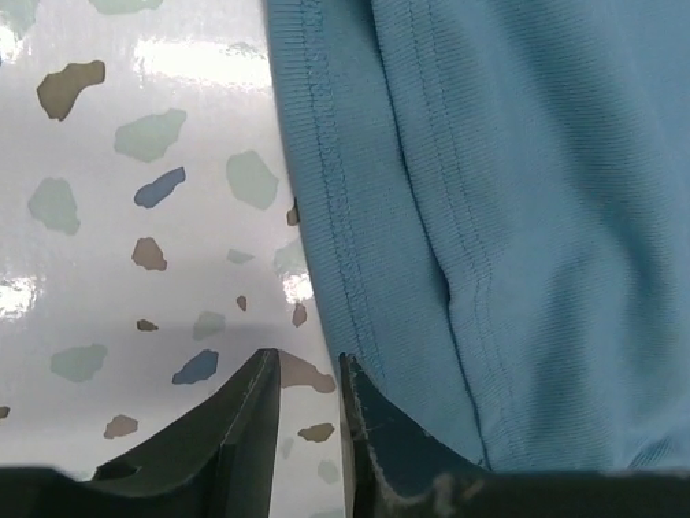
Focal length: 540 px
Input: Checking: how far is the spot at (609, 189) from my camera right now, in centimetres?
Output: 20.6 centimetres.
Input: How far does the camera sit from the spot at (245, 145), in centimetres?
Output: 15.9 centimetres.
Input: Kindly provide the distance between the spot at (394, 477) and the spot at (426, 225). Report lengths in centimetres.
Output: 12.9 centimetres.
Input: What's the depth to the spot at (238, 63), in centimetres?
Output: 15.2 centimetres.
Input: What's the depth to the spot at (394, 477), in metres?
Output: 0.067 metres.
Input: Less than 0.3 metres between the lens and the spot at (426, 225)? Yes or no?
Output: Yes.
